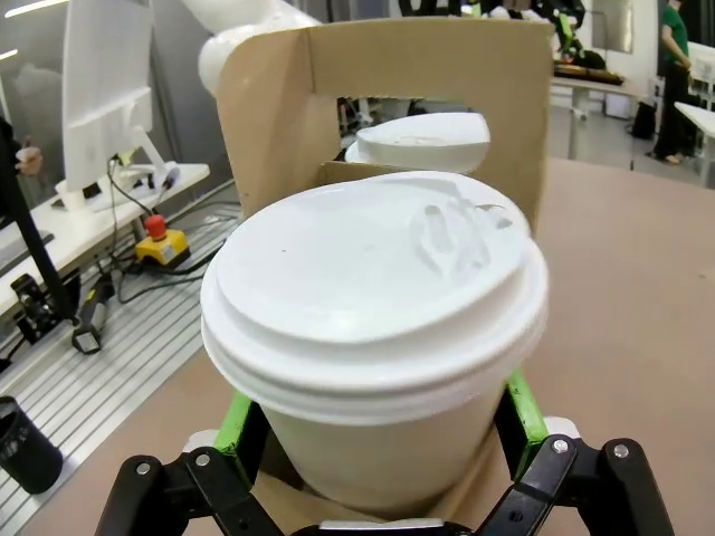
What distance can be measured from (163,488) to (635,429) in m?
0.26

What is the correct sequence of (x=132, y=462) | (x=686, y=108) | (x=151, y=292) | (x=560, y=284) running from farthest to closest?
(x=686, y=108) → (x=151, y=292) → (x=560, y=284) → (x=132, y=462)

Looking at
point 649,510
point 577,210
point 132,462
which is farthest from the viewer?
point 577,210

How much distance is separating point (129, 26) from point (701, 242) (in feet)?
3.83

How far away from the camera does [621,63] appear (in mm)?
4159

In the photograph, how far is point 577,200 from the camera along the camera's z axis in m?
0.49

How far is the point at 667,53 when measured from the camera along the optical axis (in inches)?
100.14

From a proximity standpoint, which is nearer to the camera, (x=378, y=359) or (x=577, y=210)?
(x=378, y=359)

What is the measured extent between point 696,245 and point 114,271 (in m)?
1.01

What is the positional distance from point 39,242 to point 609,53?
242.89 inches

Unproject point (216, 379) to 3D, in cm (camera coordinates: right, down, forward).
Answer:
(-11.1, 8.0, 29.9)

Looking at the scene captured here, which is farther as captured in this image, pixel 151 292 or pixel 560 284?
pixel 151 292

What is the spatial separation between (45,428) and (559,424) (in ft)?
2.11

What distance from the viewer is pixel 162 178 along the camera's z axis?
85.3cm

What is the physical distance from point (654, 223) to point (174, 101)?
3559mm

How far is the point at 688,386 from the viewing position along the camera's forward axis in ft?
0.72

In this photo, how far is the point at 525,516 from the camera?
0.07 meters

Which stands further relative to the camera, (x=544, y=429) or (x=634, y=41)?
(x=634, y=41)

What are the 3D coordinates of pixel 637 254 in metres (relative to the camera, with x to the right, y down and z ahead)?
(0.303, -0.025, 0.368)

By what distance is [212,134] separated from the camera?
3501 millimetres

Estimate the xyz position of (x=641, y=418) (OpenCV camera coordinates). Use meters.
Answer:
(0.189, 0.094, 0.213)

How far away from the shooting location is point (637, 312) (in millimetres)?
297

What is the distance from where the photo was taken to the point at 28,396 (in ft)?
1.61
